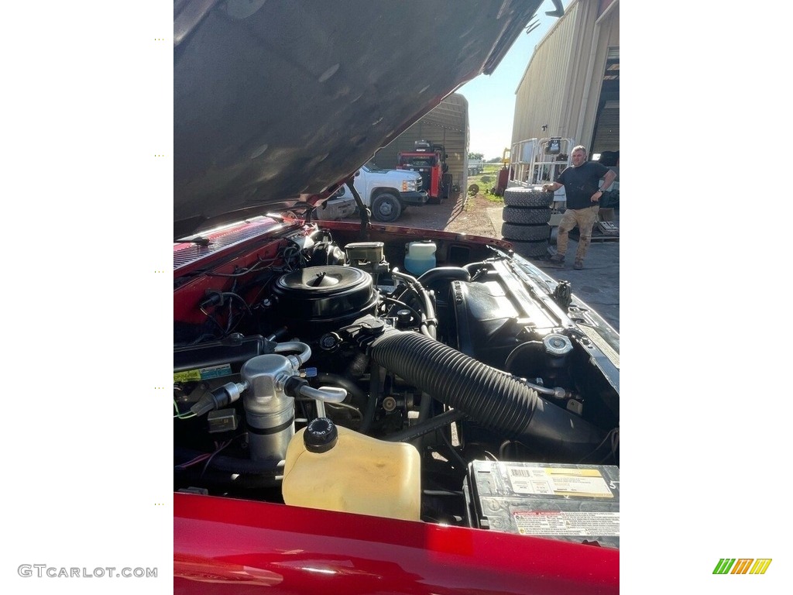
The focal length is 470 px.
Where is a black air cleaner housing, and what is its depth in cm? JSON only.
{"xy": [324, 298], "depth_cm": 182.8}
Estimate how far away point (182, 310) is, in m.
1.705
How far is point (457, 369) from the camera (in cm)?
143.6
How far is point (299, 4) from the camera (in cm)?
101.6
